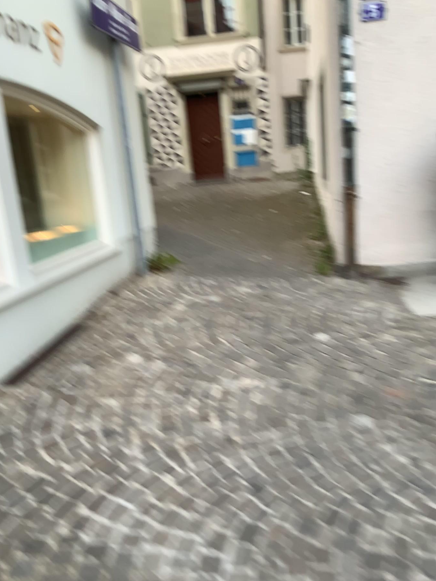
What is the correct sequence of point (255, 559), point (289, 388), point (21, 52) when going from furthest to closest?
point (21, 52) > point (289, 388) > point (255, 559)

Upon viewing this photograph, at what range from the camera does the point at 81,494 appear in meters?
2.20

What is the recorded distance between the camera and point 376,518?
202 centimetres

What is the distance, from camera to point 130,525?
79.5 inches

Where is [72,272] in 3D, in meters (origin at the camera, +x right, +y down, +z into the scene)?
(-1.20, -0.15, 4.20)

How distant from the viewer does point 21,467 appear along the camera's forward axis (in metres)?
2.39

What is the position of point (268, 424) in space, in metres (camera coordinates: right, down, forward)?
(0.26, 0.70, 2.68)

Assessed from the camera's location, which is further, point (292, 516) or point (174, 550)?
point (292, 516)

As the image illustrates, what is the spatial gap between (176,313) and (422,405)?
2.19 metres

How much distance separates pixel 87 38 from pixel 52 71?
944 mm

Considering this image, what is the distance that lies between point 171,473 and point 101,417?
0.64 meters

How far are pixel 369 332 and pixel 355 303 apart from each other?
664 millimetres

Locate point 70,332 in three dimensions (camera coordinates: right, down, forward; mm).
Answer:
(-1160, 331, 4006)

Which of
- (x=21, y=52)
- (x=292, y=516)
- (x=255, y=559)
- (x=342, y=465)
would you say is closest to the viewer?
(x=255, y=559)

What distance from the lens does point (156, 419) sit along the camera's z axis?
108 inches

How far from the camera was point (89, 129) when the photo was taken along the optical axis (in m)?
4.74

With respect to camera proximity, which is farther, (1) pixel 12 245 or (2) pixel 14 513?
(1) pixel 12 245

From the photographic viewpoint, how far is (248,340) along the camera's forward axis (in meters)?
3.73

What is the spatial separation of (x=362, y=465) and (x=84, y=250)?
10.5 feet

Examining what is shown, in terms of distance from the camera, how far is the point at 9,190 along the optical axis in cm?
338

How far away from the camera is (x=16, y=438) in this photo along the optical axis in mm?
2621

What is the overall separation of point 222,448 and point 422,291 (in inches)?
114

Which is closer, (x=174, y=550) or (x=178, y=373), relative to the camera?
(x=174, y=550)
